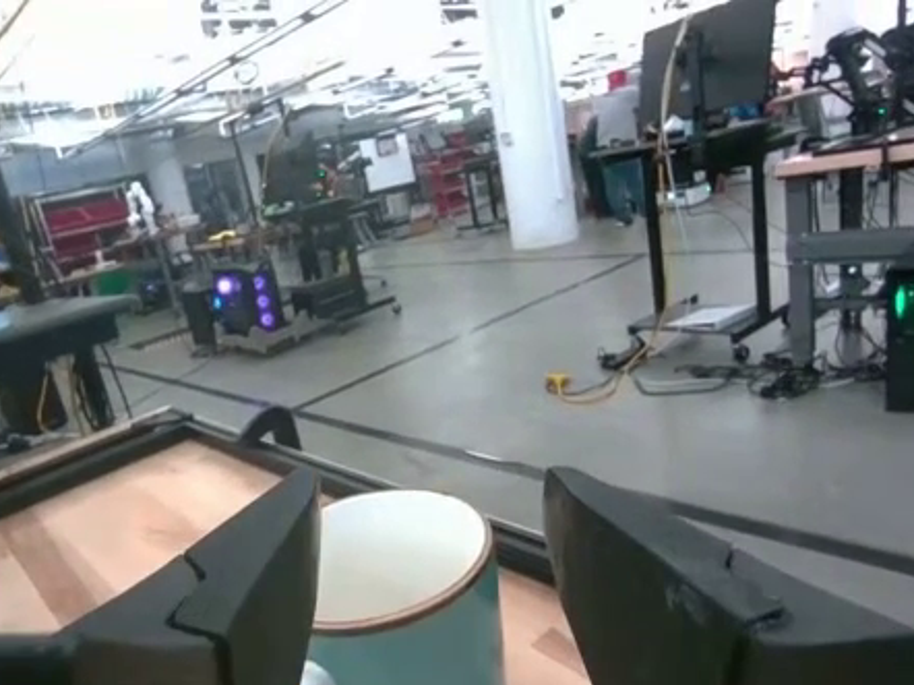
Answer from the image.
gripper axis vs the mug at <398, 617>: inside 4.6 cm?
no
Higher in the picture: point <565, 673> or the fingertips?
the fingertips
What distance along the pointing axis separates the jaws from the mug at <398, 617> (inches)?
3.1 in
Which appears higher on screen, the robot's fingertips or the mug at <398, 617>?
the robot's fingertips
